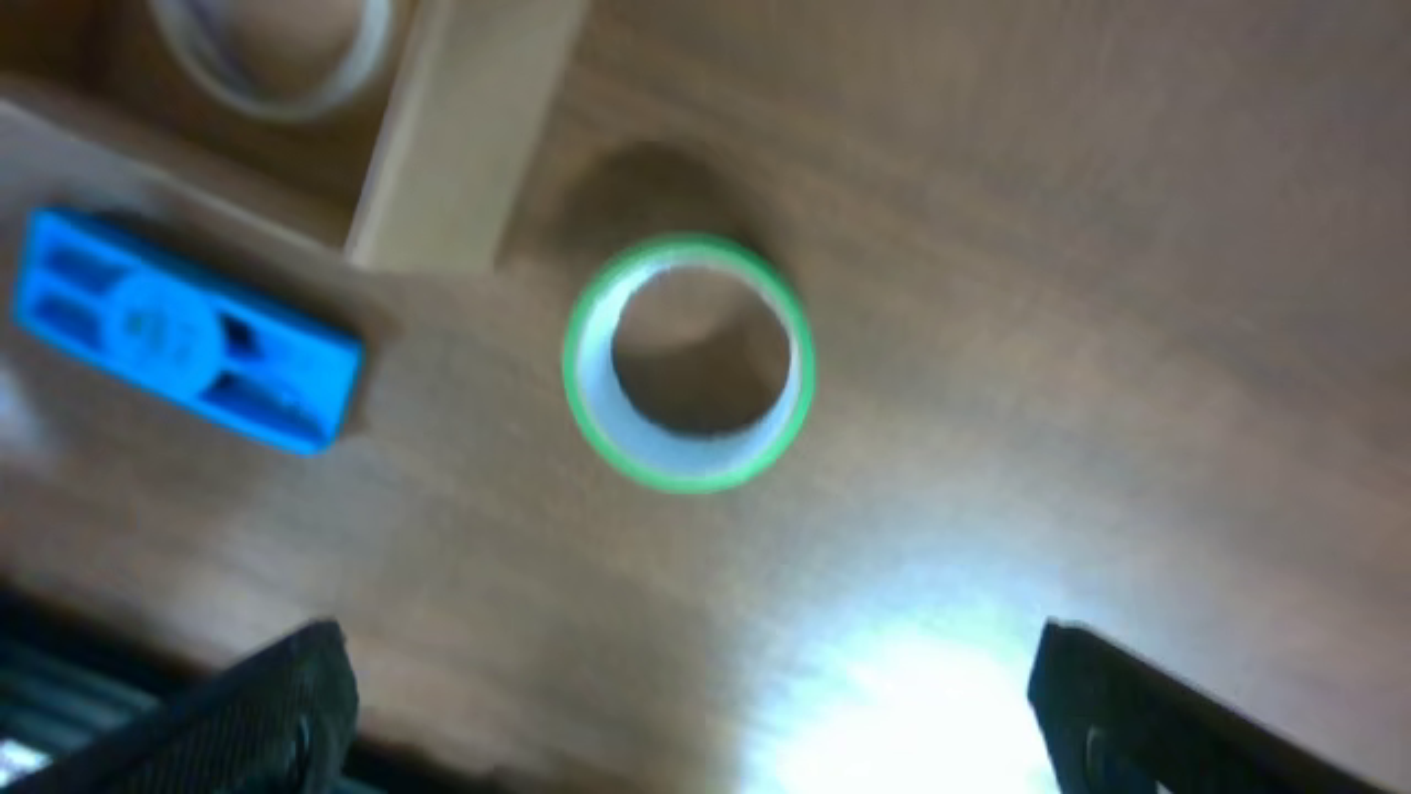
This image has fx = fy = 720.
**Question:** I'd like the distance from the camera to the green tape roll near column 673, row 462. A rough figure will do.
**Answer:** ~11 inches

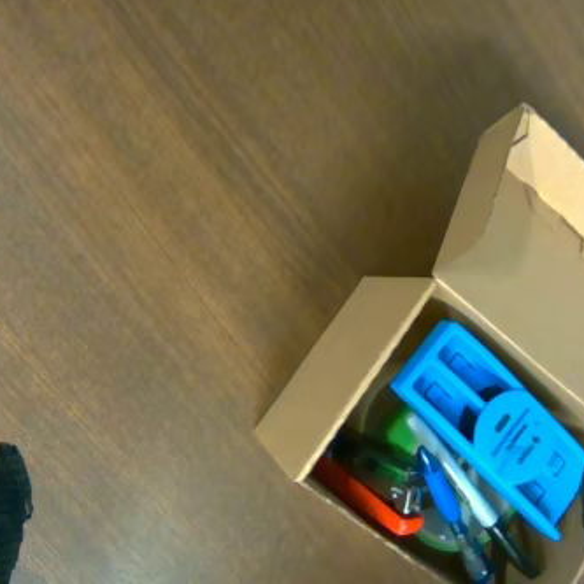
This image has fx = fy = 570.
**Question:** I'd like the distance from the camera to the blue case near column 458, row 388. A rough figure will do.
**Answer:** ~13 inches

